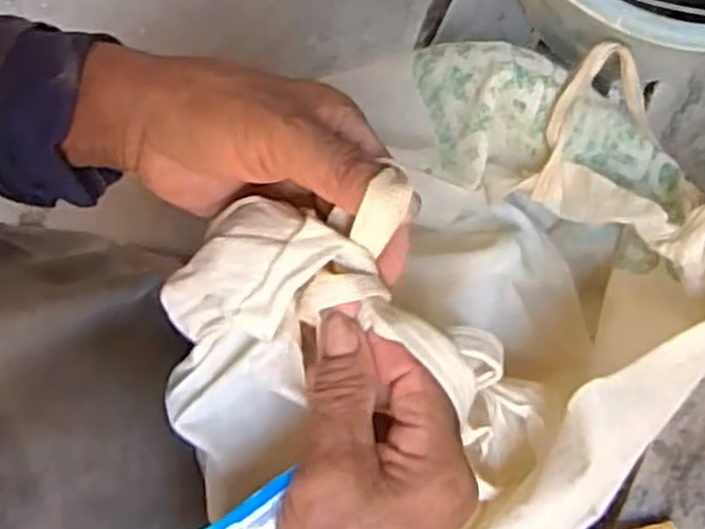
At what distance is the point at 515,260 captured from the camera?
49.1cm

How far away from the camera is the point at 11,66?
0.35 m

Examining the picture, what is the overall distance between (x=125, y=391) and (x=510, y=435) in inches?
7.66

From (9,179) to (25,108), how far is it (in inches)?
1.82

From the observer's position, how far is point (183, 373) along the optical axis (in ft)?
1.30

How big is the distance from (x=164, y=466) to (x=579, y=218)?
0.27 m

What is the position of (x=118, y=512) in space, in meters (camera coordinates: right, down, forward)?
(-0.096, 0.102, 0.356)

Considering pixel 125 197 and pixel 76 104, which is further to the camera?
pixel 125 197

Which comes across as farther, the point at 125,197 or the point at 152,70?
the point at 125,197

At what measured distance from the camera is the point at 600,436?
0.37 meters

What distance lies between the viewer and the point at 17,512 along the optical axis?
29.8 centimetres

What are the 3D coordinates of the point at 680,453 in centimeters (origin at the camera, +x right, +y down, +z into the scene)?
(22.1, 12.6, 54.4)

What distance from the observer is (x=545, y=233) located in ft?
1.78

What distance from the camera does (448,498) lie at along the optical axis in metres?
0.32

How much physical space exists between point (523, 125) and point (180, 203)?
0.21 meters

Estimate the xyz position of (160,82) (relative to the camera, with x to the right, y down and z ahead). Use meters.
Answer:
(-0.079, -0.077, 0.345)

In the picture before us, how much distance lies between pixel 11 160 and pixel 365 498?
0.21m

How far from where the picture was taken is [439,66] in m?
0.49

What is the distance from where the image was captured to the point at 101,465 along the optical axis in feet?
1.16

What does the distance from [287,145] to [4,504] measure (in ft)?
0.53
